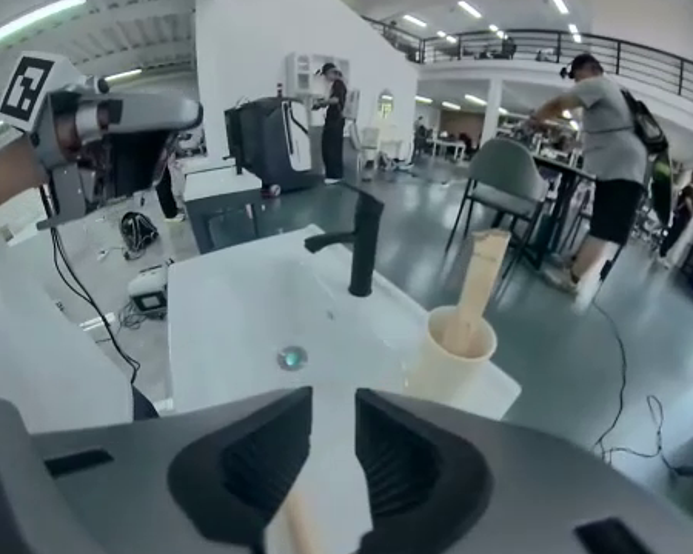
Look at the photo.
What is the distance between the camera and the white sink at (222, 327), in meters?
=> 0.383 meters
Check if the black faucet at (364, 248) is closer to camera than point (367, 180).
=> Yes
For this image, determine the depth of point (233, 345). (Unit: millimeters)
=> 354 millimeters
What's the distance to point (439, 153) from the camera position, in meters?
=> 5.682 meters
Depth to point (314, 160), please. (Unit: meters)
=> 3.095 meters
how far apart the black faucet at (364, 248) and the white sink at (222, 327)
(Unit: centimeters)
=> 30.1 centimeters
